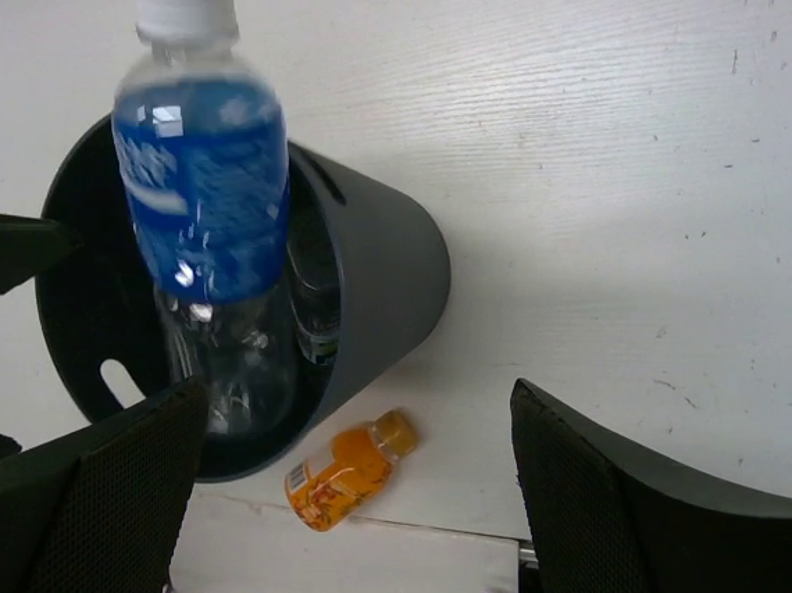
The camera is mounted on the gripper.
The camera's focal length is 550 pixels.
The lateral move that lines the hand up with the orange bottle is two centimetres to the left.
The forward offset of the orange bottle from the gripper's fingertips along the gripper's pointing direction is twelve centimetres.
